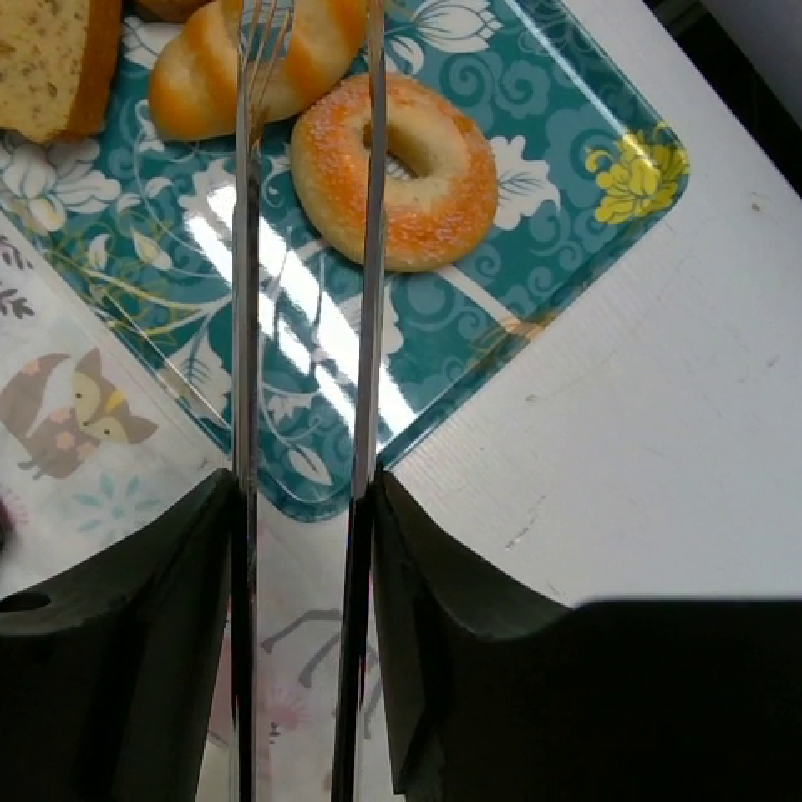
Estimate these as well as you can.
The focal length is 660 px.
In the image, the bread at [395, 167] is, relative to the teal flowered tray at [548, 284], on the left.
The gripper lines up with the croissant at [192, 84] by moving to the left.
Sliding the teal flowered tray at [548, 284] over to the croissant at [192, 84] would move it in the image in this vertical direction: up.
